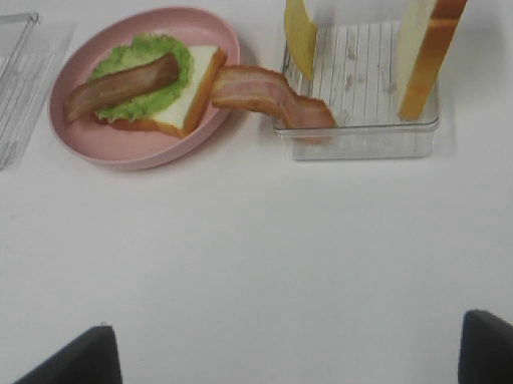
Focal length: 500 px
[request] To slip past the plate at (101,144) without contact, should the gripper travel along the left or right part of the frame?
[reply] right
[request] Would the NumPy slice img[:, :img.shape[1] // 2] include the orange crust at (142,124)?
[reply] yes
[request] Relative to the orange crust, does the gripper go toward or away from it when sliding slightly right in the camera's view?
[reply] away from
